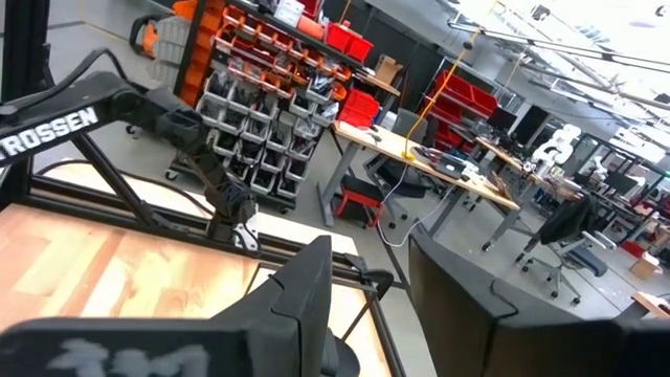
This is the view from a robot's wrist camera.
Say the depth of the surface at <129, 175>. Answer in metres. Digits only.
0.78
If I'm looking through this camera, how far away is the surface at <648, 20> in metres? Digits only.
3.84
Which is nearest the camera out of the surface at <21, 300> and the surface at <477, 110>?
surface at <21, 300>
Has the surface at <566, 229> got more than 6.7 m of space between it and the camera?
no
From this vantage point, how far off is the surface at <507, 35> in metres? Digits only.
4.80
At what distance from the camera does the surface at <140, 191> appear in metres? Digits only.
0.76
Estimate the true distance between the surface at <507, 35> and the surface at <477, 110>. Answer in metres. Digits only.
1.10
